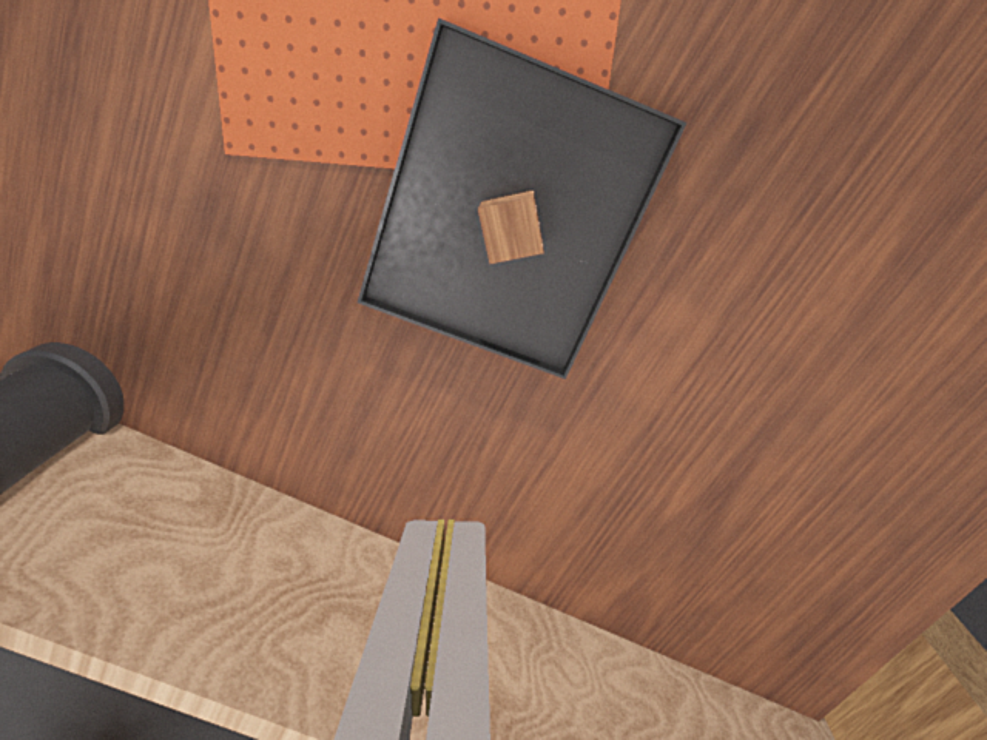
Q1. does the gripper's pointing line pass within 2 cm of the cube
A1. no

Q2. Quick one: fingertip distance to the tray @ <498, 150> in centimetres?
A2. Distance is 31.6 cm.

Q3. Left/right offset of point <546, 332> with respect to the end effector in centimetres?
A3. 4.7 cm right or so.

